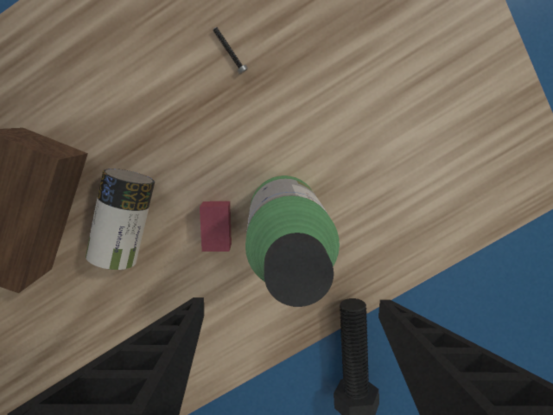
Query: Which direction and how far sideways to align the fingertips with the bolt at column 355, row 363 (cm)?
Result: 5.6 to the right
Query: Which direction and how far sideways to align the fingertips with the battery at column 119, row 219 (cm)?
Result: 10.4 to the left
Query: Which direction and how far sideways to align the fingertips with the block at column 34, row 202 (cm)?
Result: 15.1 to the left
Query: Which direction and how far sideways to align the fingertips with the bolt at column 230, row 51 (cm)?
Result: 3.3 to the left
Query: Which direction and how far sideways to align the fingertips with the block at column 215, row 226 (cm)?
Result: 4.5 to the left
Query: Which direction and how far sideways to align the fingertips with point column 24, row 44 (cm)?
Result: 16.6 to the left
